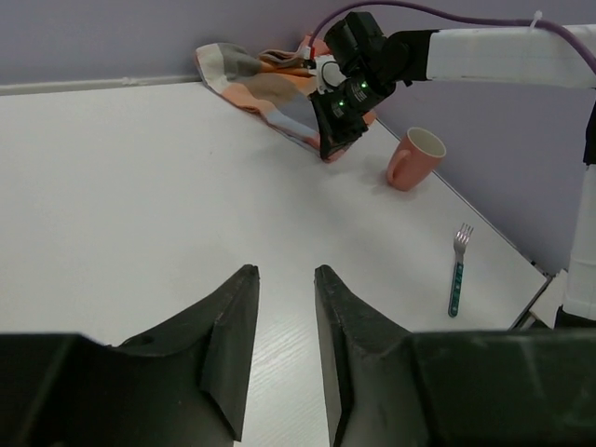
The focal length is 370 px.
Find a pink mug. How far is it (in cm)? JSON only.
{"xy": [421, 151], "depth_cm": 63.3}
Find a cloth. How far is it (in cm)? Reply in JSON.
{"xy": [270, 84], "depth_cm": 76.3}
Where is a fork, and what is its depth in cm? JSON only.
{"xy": [462, 237], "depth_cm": 66.9}
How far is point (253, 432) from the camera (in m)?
0.36
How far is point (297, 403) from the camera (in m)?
0.39
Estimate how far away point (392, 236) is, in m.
0.62
